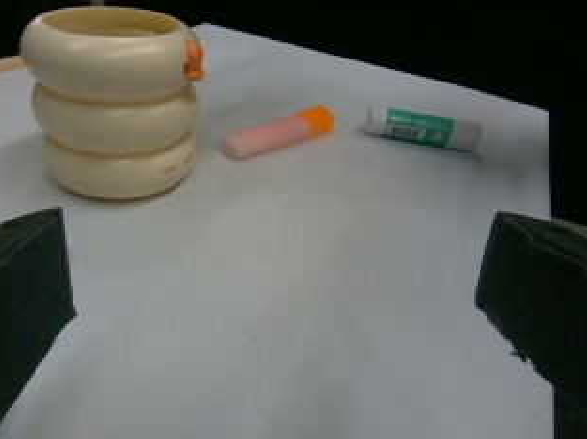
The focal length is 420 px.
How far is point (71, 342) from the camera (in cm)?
17.9
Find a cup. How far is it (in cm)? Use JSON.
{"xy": [110, 98], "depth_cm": 22.3}
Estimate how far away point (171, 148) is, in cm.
26.2
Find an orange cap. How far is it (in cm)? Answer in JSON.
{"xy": [315, 119], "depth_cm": 36.8}
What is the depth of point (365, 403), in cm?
17.0
